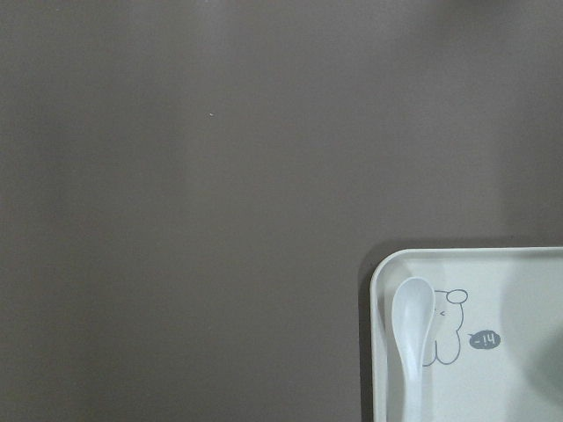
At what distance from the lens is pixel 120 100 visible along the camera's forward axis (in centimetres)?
33.4

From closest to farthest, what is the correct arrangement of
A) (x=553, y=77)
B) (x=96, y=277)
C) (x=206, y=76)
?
(x=96, y=277), (x=206, y=76), (x=553, y=77)

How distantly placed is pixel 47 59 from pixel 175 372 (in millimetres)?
273

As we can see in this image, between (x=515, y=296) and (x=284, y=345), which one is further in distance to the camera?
(x=515, y=296)

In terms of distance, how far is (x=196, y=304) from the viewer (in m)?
0.329

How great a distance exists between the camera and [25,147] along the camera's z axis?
32.4cm

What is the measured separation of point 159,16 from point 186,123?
9.4 centimetres

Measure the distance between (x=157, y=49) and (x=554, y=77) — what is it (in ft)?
1.182

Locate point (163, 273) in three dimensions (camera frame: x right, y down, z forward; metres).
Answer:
(-0.095, 0.049, 0.328)

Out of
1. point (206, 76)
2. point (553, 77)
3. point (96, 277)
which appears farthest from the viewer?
point (553, 77)

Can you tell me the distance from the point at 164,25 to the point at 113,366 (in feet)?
0.918

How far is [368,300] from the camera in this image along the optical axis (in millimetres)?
344

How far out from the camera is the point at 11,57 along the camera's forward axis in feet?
1.075

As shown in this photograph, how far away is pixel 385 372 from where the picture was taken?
0.337 metres

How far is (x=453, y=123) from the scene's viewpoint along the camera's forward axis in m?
0.364

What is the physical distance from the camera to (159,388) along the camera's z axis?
32.1 cm

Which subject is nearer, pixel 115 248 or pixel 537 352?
pixel 115 248

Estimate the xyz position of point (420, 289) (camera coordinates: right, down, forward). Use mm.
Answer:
(112, 61, 329)

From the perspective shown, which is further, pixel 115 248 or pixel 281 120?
pixel 281 120

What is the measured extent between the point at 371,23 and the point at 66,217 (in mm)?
306

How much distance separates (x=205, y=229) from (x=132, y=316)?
0.290 feet

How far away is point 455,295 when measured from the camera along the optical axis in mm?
351

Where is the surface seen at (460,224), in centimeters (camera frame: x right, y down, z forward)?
(15.6, 1.0, 35.8)
